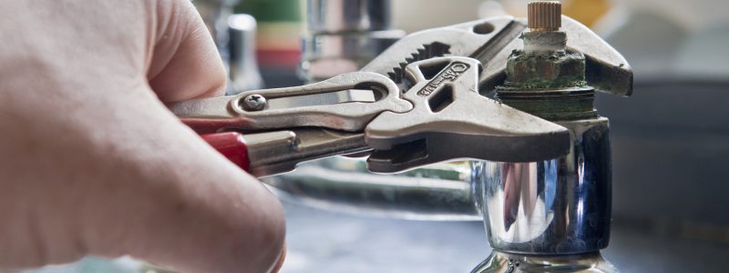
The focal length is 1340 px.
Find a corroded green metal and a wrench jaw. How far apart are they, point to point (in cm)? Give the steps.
Corroded green metal: pixel (548, 79), depth ≈ 34.5 cm
Wrench jaw: pixel (456, 123), depth ≈ 32.1 cm
Difference in the image plane ≈ 2.8 cm
Depth difference = 34.5 - 32.1 = 2.4 cm
Total distance = √(difference in the image plane² + depth difference²) = √(2.8² + 2.4²) = 3.7 cm
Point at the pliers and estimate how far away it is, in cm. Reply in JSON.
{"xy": [401, 107], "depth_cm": 33.7}
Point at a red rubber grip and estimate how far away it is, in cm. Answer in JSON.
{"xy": [231, 147], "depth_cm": 32.4}
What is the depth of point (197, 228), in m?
0.299
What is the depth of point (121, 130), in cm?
29.4
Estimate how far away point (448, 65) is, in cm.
35.8
